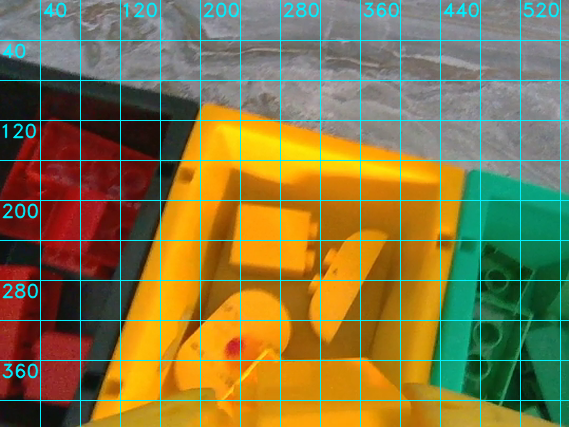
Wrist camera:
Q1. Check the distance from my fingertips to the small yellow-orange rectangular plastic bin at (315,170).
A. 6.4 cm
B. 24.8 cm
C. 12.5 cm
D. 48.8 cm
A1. C. 12.5 cm

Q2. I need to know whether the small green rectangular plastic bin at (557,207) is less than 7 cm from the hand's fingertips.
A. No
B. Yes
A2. A. No

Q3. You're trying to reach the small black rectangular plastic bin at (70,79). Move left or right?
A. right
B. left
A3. B. left

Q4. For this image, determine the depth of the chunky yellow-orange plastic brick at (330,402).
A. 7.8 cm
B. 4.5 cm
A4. A. 7.8 cm

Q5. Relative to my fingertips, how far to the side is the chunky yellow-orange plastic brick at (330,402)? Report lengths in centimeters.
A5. Right 0.4 cm.

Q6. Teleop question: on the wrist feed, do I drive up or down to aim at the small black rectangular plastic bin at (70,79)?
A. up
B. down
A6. A. up

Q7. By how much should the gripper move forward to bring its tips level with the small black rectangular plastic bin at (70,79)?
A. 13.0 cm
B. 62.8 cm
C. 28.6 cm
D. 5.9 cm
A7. A. 13.0 cm

